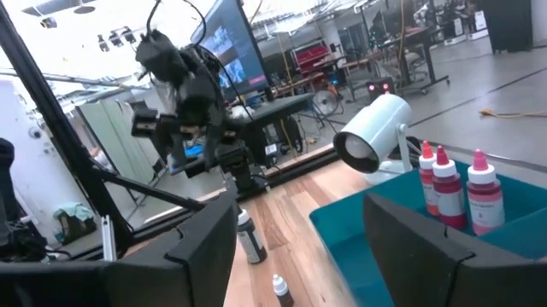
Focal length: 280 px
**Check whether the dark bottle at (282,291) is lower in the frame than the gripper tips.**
Yes.

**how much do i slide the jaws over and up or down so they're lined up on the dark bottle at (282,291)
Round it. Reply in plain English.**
Just 0.00 m to the left and 0.24 m down.

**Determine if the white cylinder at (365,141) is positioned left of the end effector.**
No.

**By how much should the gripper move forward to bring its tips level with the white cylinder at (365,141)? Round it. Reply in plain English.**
0.40 m forward.

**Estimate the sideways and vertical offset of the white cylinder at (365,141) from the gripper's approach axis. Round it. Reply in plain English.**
In the gripper's frame, pointing the fingers straight at the white cylinder at (365,141) calls for a shift of 0.16 m to the right and 0.10 m down.

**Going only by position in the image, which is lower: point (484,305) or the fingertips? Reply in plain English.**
In the image, point (484,305) appears lower than the fingertips.

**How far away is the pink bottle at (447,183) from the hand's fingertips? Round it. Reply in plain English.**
About 0.35 m from the pink bottle at (447,183).

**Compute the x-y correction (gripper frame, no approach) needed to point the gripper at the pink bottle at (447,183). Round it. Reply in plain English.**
The sideways and vertical offset from the gripper's axis to the pink bottle at (447,183) is 0.22 m to the right and 0.11 m down.

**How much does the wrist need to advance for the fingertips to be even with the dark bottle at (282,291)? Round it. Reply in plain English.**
The dark bottle at (282,291): 0.18 m.

